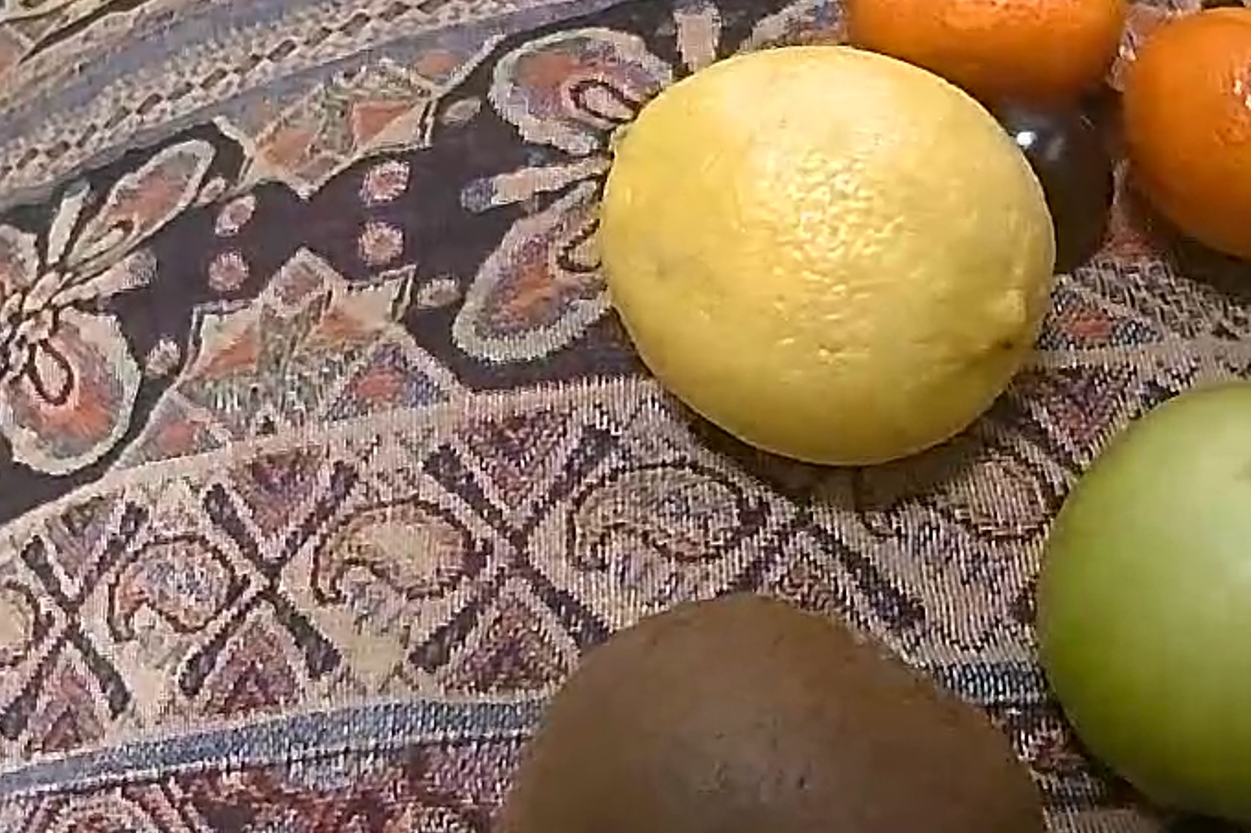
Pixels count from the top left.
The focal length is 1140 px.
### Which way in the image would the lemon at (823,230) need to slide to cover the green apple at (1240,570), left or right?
right

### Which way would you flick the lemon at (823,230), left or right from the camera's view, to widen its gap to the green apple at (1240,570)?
left

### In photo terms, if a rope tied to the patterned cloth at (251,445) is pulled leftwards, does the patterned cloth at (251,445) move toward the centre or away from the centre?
away from the centre

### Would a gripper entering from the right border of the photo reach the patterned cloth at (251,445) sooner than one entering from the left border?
no

